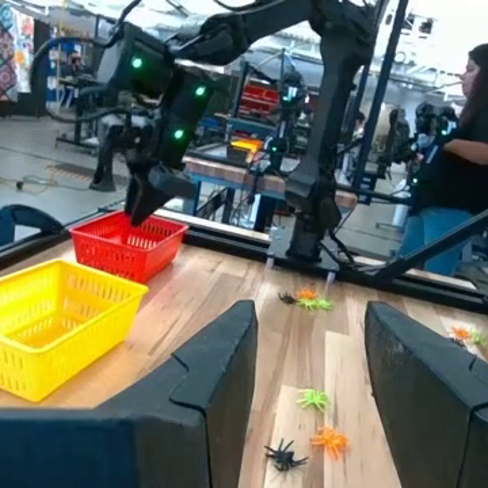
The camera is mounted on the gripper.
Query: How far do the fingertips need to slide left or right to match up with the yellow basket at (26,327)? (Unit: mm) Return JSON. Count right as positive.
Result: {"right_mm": -254}
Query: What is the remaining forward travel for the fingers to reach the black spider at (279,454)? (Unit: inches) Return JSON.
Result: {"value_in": 6.8}
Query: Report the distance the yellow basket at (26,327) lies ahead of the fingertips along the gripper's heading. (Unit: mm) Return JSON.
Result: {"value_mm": 277}
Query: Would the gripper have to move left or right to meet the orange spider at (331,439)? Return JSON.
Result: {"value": "right"}
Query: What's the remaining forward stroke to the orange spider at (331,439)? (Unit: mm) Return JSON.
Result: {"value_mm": 200}
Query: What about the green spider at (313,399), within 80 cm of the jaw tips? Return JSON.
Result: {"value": true}
